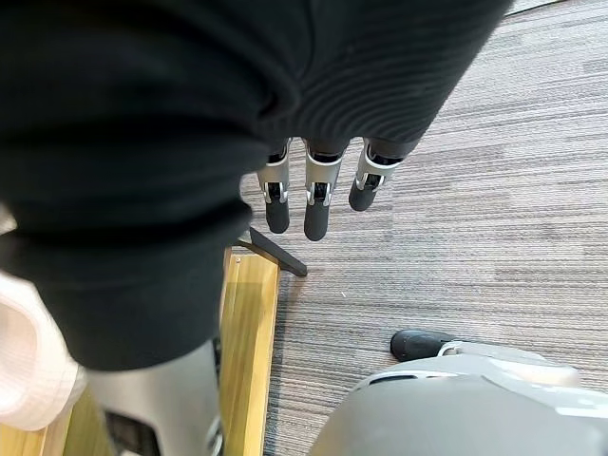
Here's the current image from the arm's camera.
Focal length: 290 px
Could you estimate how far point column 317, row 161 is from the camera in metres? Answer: 0.122 meters.
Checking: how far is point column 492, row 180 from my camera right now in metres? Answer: 0.522 meters.
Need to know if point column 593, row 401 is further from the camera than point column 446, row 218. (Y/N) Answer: N.
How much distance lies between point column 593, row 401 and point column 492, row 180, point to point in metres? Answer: 0.515 meters.
